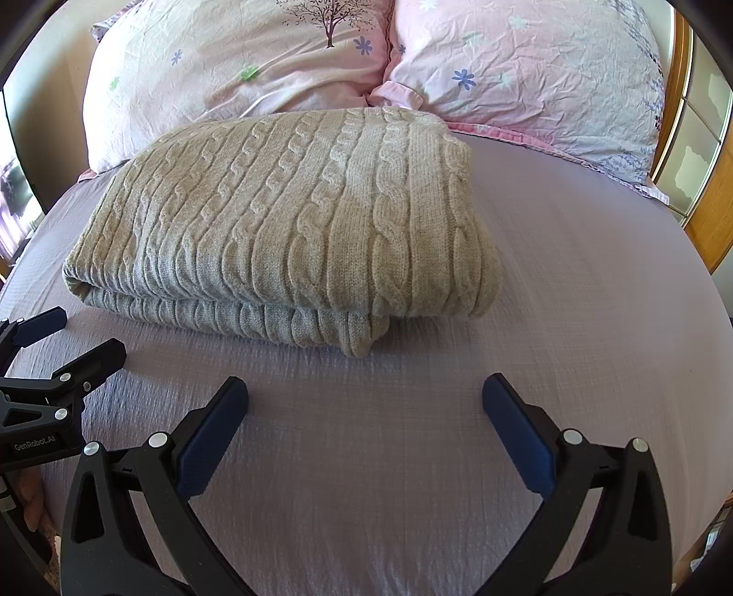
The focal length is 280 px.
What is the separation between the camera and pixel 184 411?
4.01 inches

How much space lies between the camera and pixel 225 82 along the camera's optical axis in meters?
0.216

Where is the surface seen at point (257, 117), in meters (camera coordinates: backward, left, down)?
(-0.153, 0.074, -0.124)

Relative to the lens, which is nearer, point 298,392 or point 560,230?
point 298,392

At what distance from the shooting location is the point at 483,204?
19.0 centimetres

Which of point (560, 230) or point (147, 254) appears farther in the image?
point (560, 230)

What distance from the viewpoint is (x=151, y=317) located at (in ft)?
0.383

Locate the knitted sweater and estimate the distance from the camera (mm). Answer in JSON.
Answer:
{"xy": [284, 220], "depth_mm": 95}

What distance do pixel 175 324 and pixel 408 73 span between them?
0.315 meters

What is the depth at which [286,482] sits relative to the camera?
0.089m

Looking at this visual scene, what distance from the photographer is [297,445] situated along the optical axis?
9.8 centimetres

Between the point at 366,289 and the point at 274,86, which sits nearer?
the point at 366,289

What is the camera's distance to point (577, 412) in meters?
0.099

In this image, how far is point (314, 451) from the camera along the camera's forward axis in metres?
0.097

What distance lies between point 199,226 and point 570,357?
0.185 m

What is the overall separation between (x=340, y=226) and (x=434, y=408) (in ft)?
0.260

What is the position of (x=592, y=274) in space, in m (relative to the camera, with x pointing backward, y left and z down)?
(-0.151, -0.159, -0.017)
